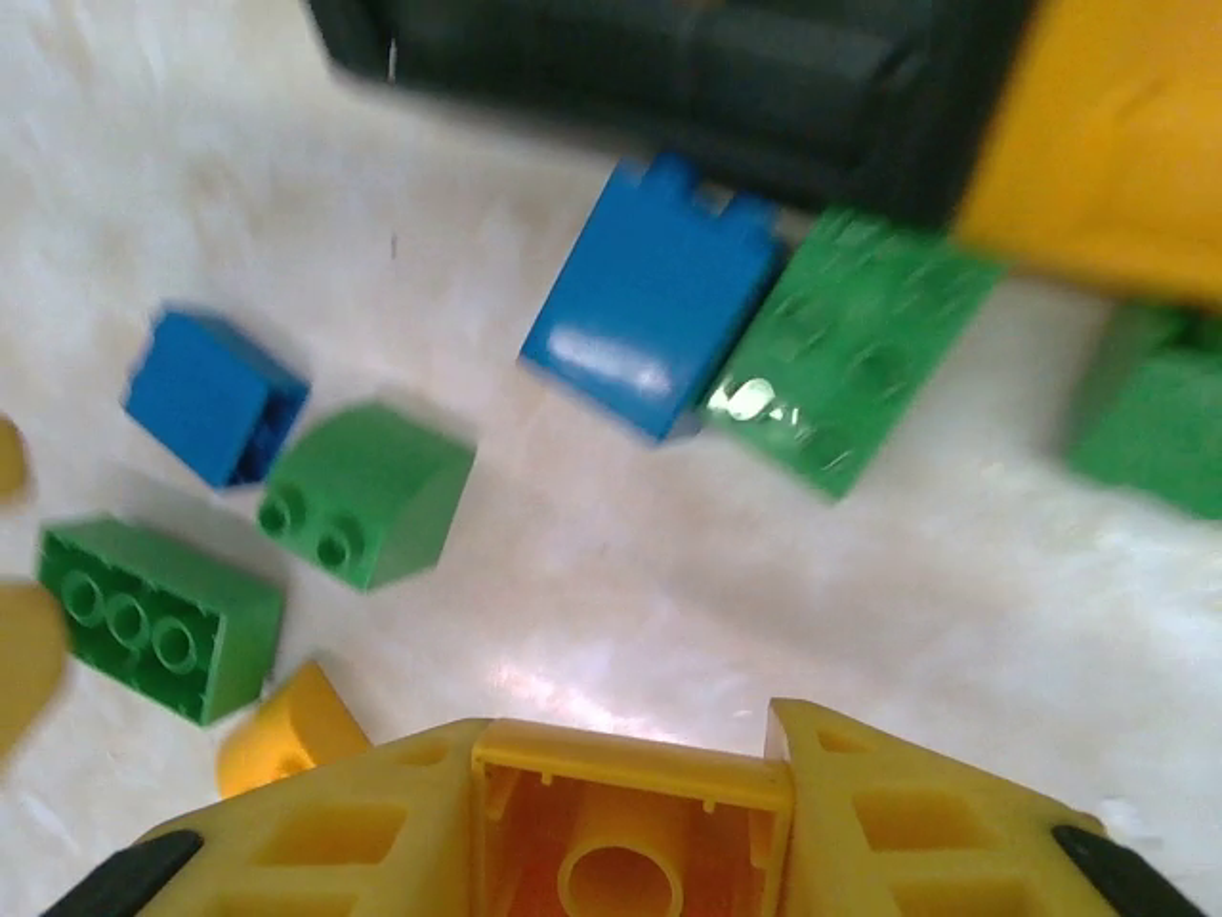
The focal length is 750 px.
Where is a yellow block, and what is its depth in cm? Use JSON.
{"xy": [302, 730], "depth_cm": 18.2}
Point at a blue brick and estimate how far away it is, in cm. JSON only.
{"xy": [659, 287], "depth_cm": 13.0}
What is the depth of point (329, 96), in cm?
18.4
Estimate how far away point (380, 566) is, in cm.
15.9
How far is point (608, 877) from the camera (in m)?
0.08
